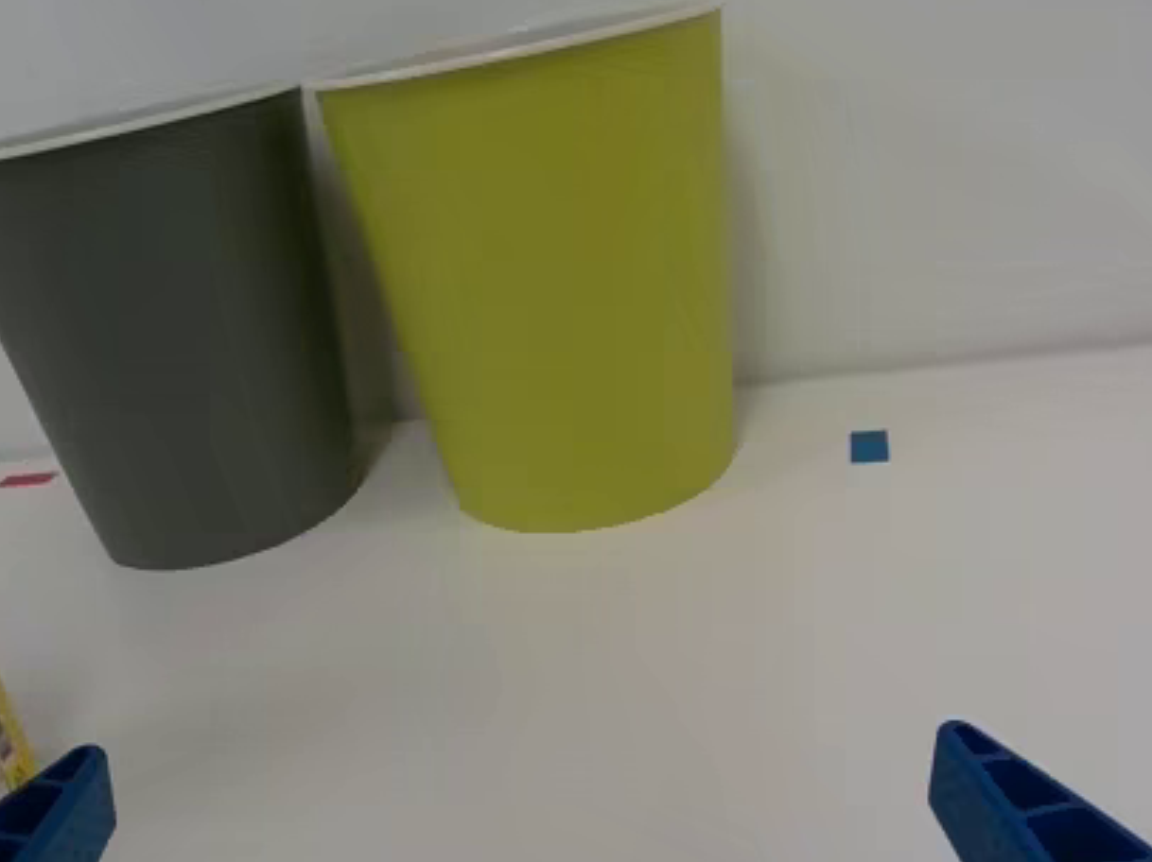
Input: Getting the small blue square to the gray bin seen at (174, 318) means moving it which way on screen, right or left?
Output: Left
Input: Is the gray bin seen at (174, 318) wider than what fits between fingers that open to 20 cm?
Output: No
